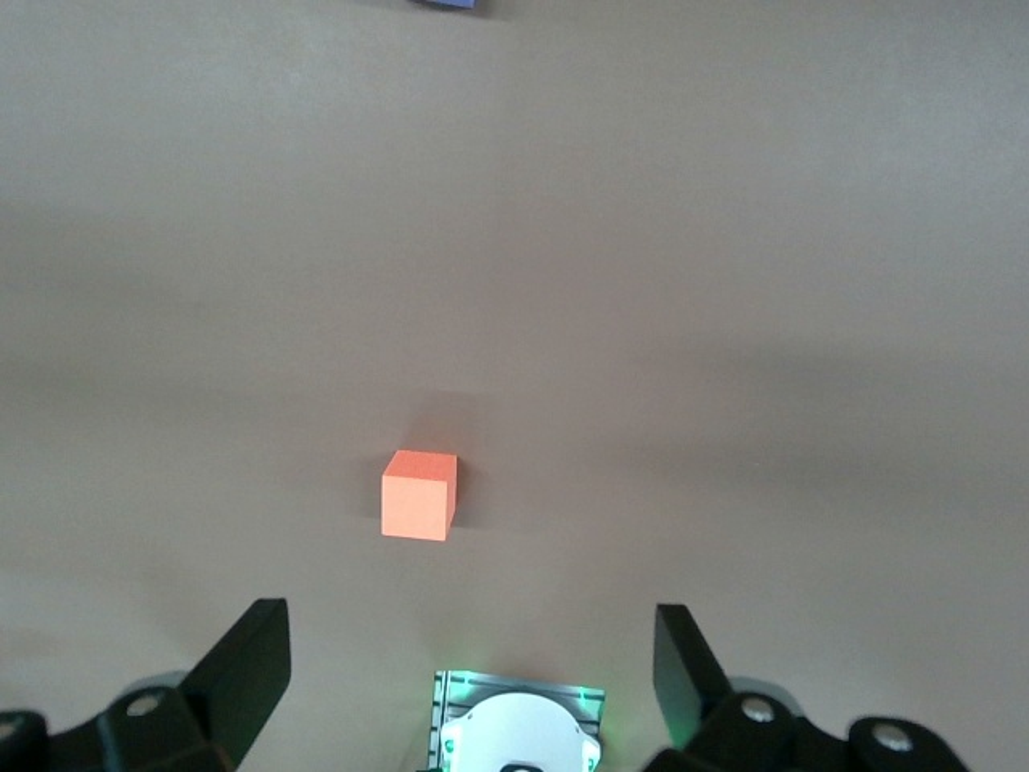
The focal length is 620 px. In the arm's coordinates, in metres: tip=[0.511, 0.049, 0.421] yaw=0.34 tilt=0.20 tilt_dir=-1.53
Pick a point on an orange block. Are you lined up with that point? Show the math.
Orange block: at (420, 481)
Spot straight below the gripper: (529, 311)
Gap right in the image ≈ -0.098 m
Gap up in the image ≈ -0.145 m
Image right, in the arm's axes = (cos(yaw), sin(yaw)) = (cos(0.34), sin(0.34)) = (0.943, 0.333)
Image up, in the arm's axes = (-sin(yaw), cos(yaw)) = (-0.333, 0.943)
Move = gap right · image right + gap up · image up = -0.098 · (0.943, 0.333) + (-0.145) · (-0.333, 0.943) = (-0.044, -0.169) m
Goal = tip + move = (0.511, 0.049) + (-0.044, -0.169) = (0.467, -0.120) m
Length of the move = √((-0.044)² + (-0.169)²) = 0.175 m
Lined up (within 0.02 m)? 0.175 ≥ 0.02, so no
